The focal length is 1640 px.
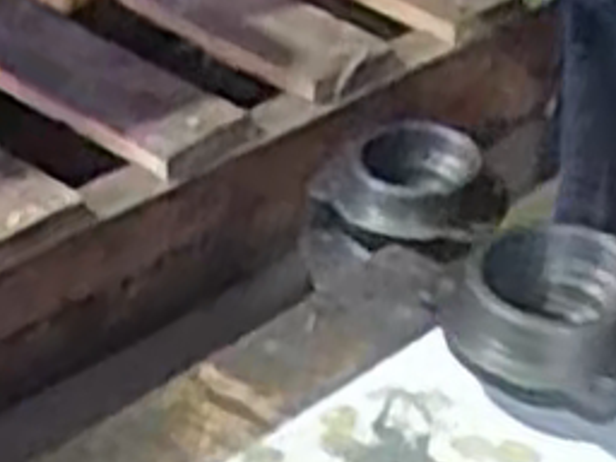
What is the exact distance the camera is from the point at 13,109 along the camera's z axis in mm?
1280

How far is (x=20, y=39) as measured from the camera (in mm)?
1293

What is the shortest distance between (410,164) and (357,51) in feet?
0.772

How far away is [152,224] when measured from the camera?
119.9 centimetres

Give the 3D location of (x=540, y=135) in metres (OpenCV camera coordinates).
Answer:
(0.193, -0.079, 1.366)

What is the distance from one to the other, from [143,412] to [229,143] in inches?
18.91

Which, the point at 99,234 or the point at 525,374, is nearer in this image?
the point at 525,374

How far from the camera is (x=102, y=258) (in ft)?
3.918

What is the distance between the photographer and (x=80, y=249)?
1192 millimetres

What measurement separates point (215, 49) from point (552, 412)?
65.7 cm

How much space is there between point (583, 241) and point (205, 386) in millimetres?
198

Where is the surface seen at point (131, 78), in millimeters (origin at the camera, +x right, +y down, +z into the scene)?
(-137, -119, 1275)

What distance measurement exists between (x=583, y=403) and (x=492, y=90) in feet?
1.986

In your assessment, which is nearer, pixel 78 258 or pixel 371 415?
pixel 371 415

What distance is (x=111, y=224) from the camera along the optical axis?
47.50 inches

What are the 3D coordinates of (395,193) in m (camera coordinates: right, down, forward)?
(0.055, -0.024, 1.033)

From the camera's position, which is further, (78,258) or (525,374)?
(78,258)

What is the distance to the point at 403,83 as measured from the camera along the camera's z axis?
1.300 metres

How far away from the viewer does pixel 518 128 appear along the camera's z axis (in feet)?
4.478

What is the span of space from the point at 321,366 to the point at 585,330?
0.436 ft

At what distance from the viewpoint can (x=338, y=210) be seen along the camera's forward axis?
1.061 metres
